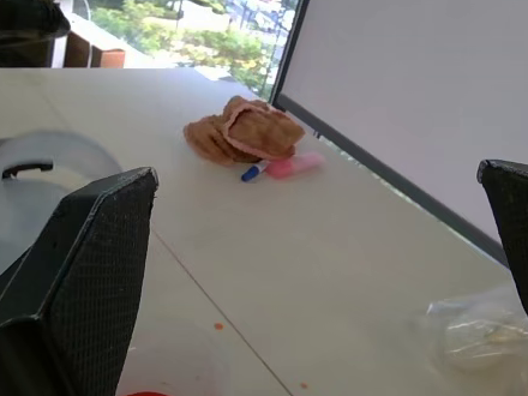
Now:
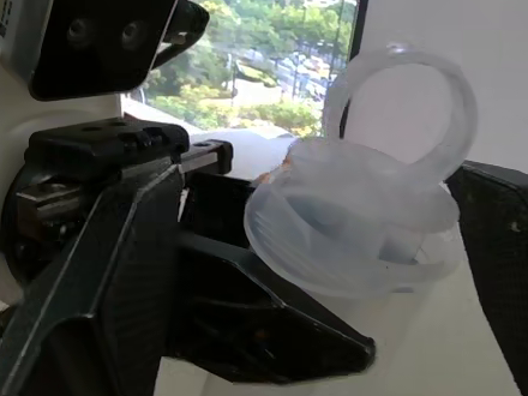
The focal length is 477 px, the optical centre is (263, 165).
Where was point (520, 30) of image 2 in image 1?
[446, 11]
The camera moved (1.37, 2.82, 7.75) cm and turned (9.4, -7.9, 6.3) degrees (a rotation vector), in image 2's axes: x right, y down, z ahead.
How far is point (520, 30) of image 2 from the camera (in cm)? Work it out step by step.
In image 1: (446, 11)
Lens distortion: small
Without the rotation = (446, 11) rotated by (-9.4, 7.9, -6.3) degrees = (502, 64)
Shift in y = 64 − 30 = 34 px
Pixels from centre = 64 − 165 = -101 px
Depth = (focal length × move down − pixels from centre × move ahead) / shift = (477 × 2.82 − (-101) × 7.75) / 34 = (1345.14 − (-782.75)) / 34 = 2127.89 / 34 = 62.6 cm
